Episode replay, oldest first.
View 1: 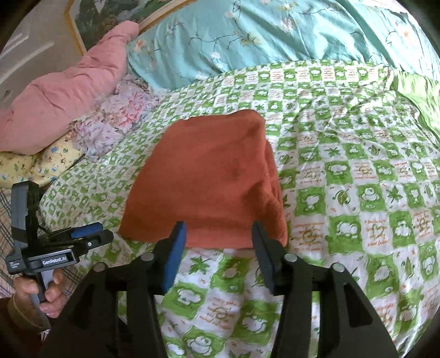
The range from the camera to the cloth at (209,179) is 0.229 metres.
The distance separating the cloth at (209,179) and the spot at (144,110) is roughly 0.572 metres.
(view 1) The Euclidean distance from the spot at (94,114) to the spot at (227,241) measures 0.726 metres.
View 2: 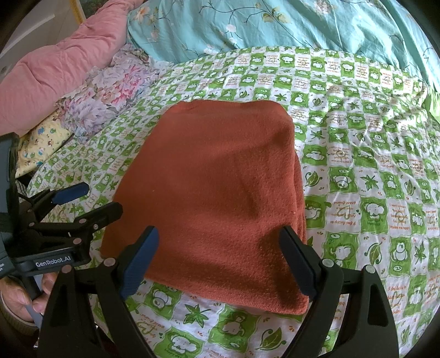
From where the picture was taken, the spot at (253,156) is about 0.176 metres away.
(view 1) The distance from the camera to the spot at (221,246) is 0.181 metres.
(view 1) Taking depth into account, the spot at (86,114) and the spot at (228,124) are 0.643 metres apart.
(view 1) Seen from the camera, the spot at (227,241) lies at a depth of 0.176 metres.
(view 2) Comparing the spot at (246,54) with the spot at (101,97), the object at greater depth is the spot at (101,97).
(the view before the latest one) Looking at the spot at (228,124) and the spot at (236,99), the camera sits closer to the spot at (228,124).
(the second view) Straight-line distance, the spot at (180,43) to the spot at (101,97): 0.336 metres.
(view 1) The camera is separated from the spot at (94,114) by 0.530 metres.
